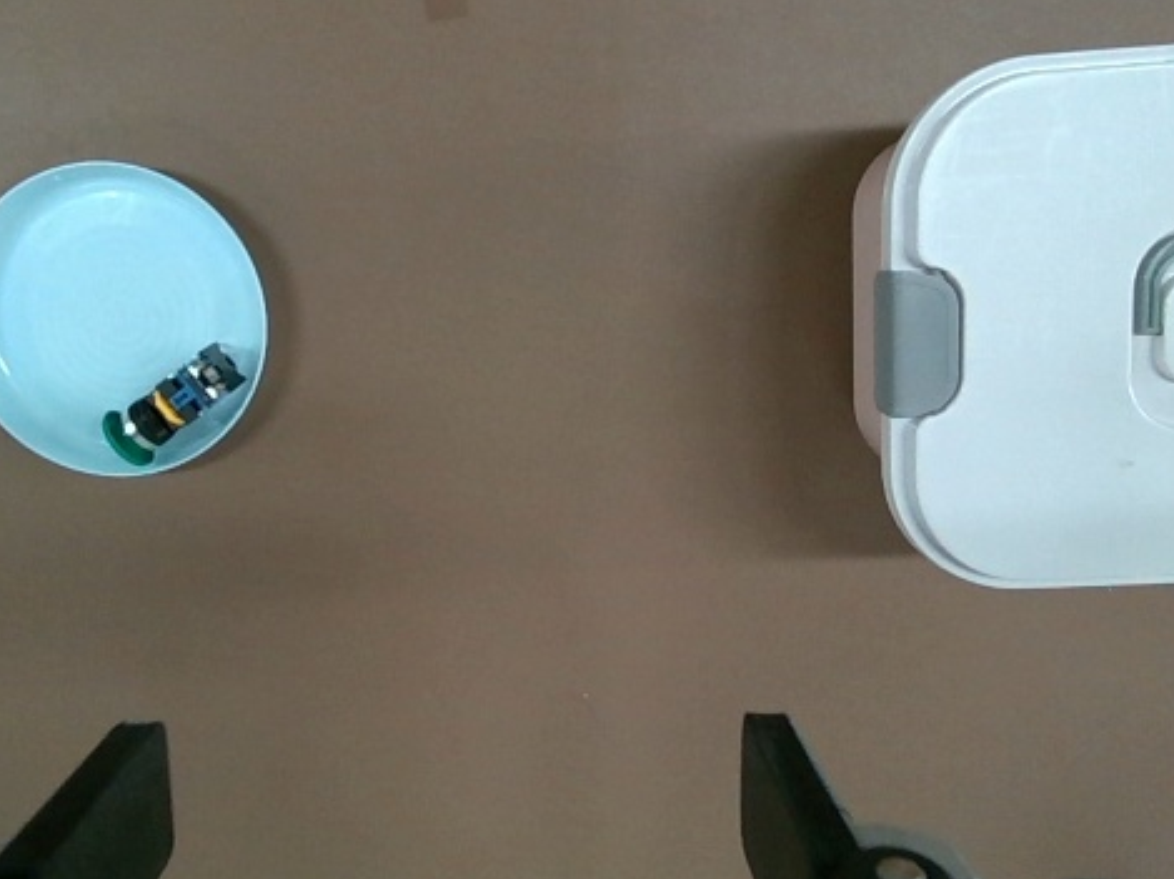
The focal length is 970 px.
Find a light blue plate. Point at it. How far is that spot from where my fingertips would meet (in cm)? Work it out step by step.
Where the fingertips would meet: at (462, 736), depth: about 16.4 cm
Light blue plate: at (101, 271), depth: about 57.5 cm
Forward = object depth - fingertip depth = 57.5 - 16.4 = 41.1 cm
Right of the fingertips: about -24.1 cm
Down from the fingertips: about -12.0 cm
Total distance = sqrt(forward^2 + right^2 + down^2) = sqrt(41.1^2 + (-24.1)^2 + (-12.0)^2) = 49.1 cm
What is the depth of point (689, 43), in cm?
54.9
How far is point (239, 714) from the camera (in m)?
0.620
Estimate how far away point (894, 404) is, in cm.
42.3
